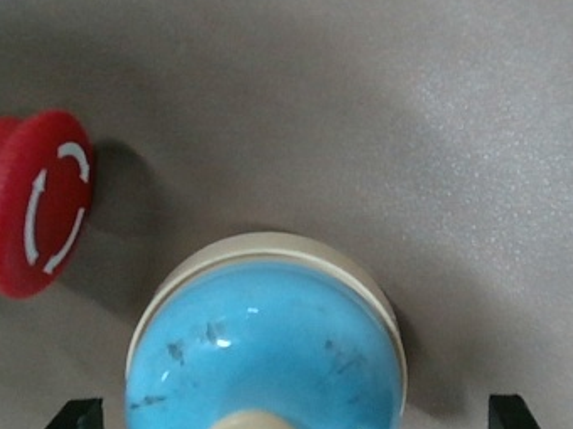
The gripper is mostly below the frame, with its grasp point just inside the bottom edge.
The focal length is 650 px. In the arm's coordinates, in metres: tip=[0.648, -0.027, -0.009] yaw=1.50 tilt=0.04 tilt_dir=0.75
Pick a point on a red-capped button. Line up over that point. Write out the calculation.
Red-capped button: pixel (19, 202)
Where the gripper would land: (296, 409)
Error right in the picture ≈ -0.049 m
Error up in the picture ≈ 0.061 m
Picture right, in the arm's axes = (cos(yaw), sin(yaw)) = (cos(1.50), sin(1.50)) = (0.071, 0.997)
Picture up, in the arm's axes = (-sin(yaw), cos(yaw)) = (-0.997, 0.071)
Move = error right × picture right + error up × picture up = -0.049 × (0.071, 0.997) + 0.061 × (-0.997, 0.071) = (-0.064, -0.045) m
New position = tip + move = (0.648, -0.027) + (-0.064, -0.045) = (0.584, -0.072) m
Length of the move = √((-0.064)² + (-0.045)²) = 0.078 m
Lined up before moving (within 0.02 m)? 0.078 ≥ 0.02, so no
